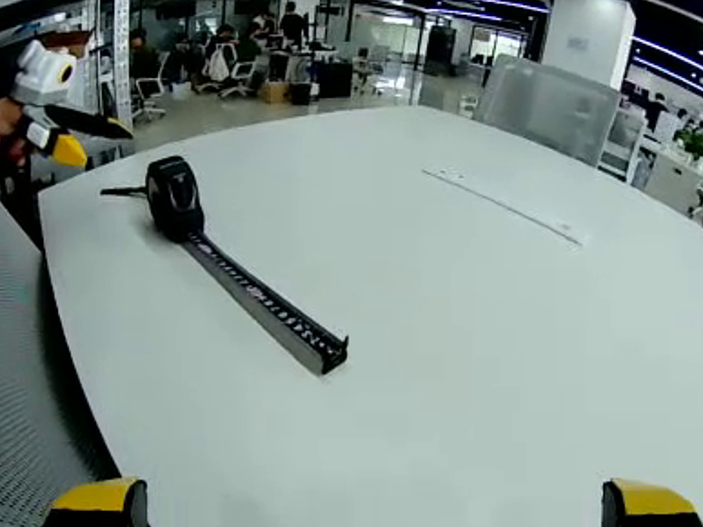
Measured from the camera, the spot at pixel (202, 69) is 461.7 cm away.
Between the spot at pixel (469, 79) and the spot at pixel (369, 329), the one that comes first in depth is the spot at pixel (369, 329).
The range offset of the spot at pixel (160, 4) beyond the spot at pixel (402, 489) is 442.5 cm.
